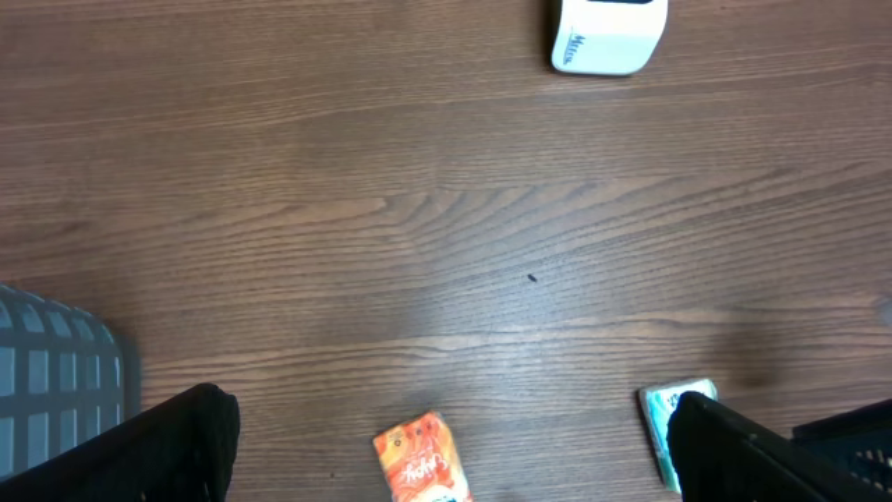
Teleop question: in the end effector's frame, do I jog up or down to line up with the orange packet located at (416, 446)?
down
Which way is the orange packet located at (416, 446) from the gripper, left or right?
left
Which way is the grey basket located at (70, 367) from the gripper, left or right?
left
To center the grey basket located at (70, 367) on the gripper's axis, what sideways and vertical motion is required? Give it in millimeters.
left 220; down 103
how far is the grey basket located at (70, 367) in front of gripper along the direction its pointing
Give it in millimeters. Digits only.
134
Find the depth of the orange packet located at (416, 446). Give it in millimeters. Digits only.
323
